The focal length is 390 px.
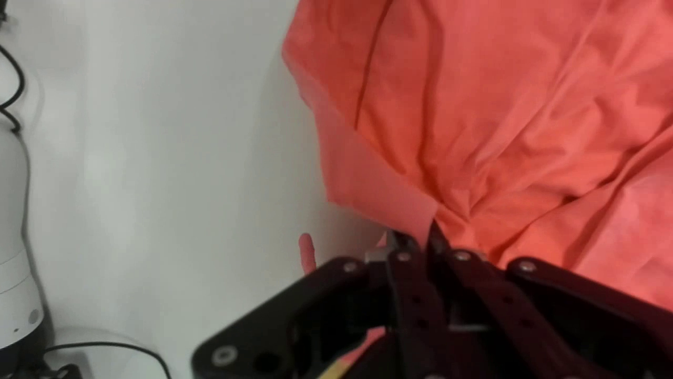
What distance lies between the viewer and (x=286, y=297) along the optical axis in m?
0.106

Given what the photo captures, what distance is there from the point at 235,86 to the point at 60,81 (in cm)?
15.1

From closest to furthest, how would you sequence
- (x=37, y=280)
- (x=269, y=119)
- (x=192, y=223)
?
(x=269, y=119) → (x=192, y=223) → (x=37, y=280)

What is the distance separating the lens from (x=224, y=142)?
31.4 centimetres

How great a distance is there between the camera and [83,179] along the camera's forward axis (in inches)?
13.64

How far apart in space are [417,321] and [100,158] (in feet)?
1.112

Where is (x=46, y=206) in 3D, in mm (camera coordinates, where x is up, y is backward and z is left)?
(-14, -363, 274)

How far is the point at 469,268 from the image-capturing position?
121 mm

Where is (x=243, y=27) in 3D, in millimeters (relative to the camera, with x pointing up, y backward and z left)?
(119, -281, 69)

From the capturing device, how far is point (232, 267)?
0.354 meters

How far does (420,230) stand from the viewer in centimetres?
16.0

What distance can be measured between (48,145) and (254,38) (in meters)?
0.214

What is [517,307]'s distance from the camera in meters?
0.095

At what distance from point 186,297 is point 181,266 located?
34mm

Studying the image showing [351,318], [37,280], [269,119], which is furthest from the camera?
[37,280]

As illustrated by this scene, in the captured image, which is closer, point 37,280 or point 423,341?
point 423,341

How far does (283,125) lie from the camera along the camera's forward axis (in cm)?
30.1

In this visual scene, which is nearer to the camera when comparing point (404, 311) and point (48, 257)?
point (404, 311)

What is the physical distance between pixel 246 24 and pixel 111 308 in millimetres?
315

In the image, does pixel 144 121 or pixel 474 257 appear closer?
pixel 474 257

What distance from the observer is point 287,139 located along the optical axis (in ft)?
0.998

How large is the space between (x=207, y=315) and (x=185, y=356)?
0.064 m

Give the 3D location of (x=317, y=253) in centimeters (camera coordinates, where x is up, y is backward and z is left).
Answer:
(-5.4, -33.3, 1.8)
